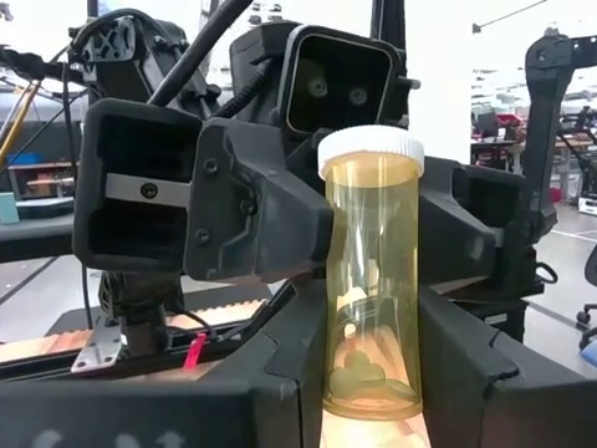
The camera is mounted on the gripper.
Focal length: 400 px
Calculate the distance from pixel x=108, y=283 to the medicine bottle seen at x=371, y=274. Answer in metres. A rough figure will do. approximately 0.50 metres
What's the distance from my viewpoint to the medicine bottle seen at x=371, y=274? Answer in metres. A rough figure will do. approximately 0.09 metres
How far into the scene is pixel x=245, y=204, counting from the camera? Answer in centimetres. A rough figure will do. approximately 14 centimetres
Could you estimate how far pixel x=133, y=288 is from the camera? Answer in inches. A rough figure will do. approximately 20 inches
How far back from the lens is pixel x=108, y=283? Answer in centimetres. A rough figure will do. approximately 51 centimetres
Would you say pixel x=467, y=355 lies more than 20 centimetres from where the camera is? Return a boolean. false
